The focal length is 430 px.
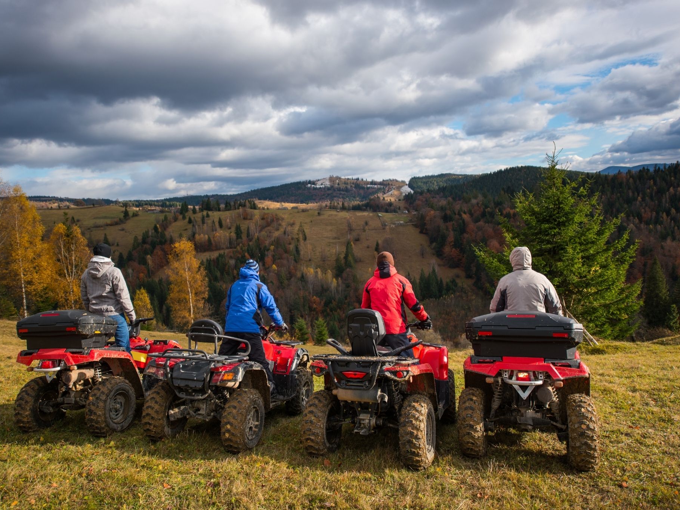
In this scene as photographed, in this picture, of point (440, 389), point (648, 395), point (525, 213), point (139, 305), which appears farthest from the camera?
point (139, 305)

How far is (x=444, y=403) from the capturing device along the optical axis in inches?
242

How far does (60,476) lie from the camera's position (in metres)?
4.65

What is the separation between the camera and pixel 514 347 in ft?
16.4

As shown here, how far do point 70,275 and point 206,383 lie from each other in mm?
32717

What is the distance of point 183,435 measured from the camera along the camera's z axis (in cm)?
587

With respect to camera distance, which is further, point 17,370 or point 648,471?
point 17,370

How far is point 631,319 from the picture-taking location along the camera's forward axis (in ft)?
85.2

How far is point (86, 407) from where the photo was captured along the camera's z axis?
5.90 m

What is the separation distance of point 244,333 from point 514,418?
3.77m

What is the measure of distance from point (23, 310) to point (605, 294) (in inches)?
1446

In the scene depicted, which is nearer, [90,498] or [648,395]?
[90,498]

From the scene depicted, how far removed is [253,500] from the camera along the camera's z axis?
420 centimetres

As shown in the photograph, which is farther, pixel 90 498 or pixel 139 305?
pixel 139 305

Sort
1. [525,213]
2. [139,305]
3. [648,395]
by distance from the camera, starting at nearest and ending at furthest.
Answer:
[648,395] → [525,213] → [139,305]

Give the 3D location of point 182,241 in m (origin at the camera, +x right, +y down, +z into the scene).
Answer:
(-15.16, -1.31, 40.95)

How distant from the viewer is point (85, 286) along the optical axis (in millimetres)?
6978

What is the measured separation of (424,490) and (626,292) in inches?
760

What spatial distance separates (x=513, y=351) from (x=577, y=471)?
4.56 ft

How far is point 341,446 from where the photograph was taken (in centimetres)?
573

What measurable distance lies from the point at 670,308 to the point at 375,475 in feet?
221

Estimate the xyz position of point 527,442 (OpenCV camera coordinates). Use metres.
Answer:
(2.41, 2.42, 5.63)

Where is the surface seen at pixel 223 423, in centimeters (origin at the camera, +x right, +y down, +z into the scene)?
(-146, 211, 533)
